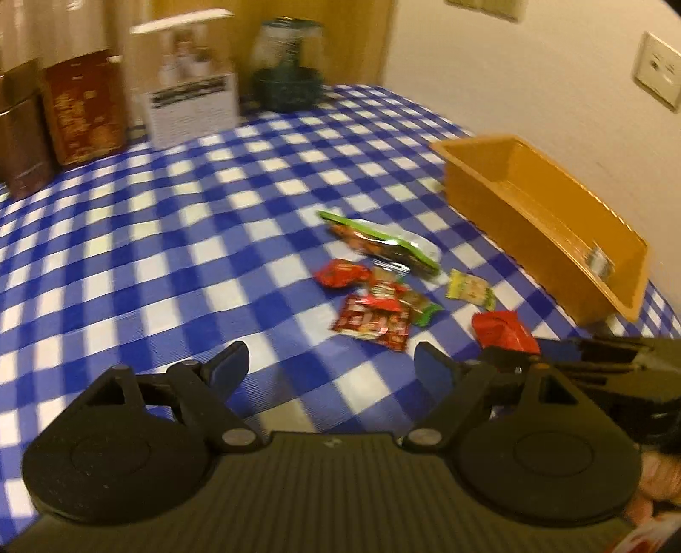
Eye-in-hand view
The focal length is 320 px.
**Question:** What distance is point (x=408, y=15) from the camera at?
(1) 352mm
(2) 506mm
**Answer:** 2

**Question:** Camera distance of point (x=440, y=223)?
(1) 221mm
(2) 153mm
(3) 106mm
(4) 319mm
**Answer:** 4

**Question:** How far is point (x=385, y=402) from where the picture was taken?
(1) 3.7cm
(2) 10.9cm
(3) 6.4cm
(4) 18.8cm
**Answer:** 4

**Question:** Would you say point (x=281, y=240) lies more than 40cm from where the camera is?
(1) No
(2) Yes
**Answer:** 1

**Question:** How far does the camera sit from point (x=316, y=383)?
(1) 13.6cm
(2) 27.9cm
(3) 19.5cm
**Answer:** 3

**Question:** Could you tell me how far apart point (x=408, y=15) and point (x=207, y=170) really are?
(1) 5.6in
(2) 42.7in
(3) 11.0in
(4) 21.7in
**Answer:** 4

